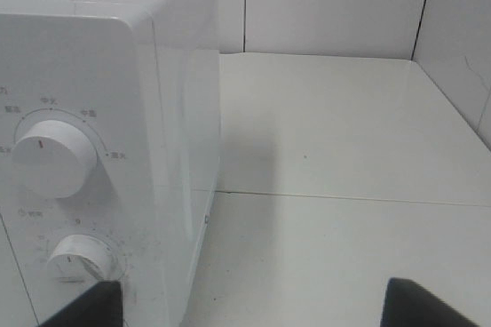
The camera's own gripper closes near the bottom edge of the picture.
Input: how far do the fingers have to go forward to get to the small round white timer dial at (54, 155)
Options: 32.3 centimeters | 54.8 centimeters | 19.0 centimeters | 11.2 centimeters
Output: 11.2 centimeters
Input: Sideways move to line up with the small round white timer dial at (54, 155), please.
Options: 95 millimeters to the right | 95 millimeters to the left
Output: 95 millimeters to the left
